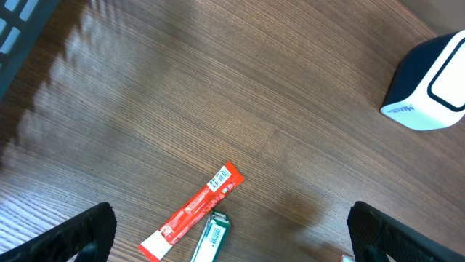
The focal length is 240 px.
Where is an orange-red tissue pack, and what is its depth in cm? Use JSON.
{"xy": [155, 246], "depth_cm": 29.7}
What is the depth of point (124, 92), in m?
0.29
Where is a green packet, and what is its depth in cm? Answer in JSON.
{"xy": [216, 226], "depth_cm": 28.1}
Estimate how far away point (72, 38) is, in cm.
27.9
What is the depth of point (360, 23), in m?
0.37
